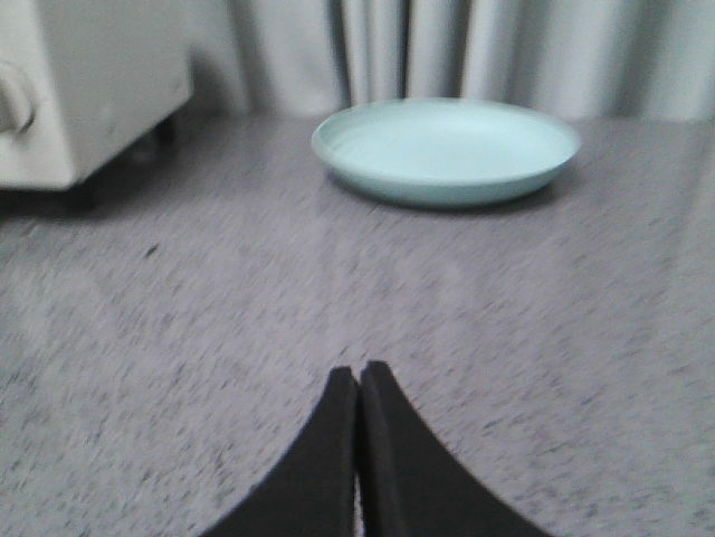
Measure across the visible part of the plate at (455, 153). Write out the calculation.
True size: about 19.5 cm
Edges: (316, 153), (575, 153)
Size in the image = 575 - 316 = 259 px
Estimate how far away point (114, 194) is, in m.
0.404
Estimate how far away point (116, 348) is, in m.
0.249
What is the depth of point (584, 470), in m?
0.191
